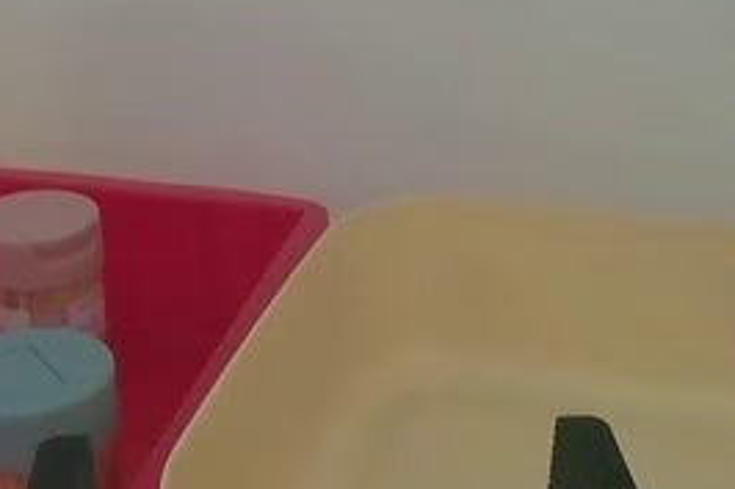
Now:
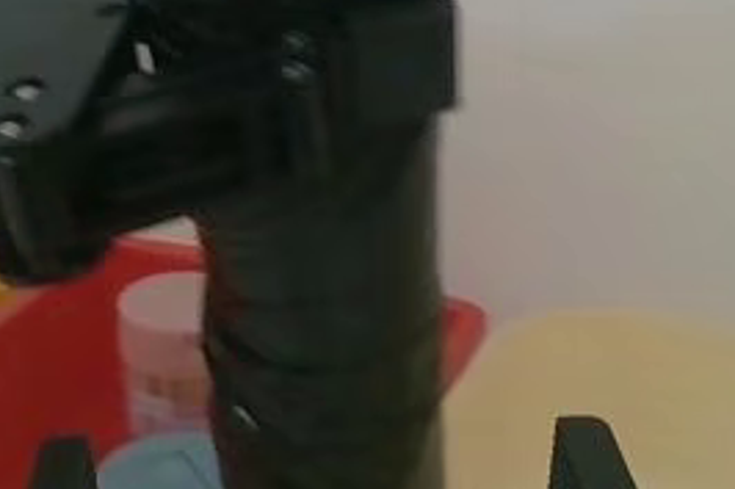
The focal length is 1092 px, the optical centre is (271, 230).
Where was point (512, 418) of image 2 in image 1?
[354, 307]
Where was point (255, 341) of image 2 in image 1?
moved
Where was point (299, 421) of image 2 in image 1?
moved
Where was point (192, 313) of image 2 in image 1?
[45, 225]
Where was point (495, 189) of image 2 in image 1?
[333, 97]
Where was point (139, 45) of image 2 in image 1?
moved
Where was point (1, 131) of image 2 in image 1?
moved
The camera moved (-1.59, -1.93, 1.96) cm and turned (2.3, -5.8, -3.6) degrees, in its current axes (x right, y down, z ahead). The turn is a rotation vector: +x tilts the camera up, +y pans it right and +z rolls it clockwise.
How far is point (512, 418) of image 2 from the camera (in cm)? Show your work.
Same point in image 1: (354, 307)
Lens distortion: small
Without the rotation = (354, 307) rotated by (-2.3, 5.8, 3.6) degrees = (460, 361)
Disparity in y = 361 - 418 = -57 px
Pixels from centre = 361 - 230 = 131 px
Depth = (focal length * move down - pixels from centre * move ahead) / disparity = (1092 * (-1.93) - 131 * 1.96) / (-57) = (-2107.56 - 256.76) / (-57) = -2364.32 / (-57) = 41.5 cm
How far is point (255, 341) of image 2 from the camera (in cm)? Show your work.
Same point in image 1: it moved, so can't triangulate
Depth ~ 20.3 cm
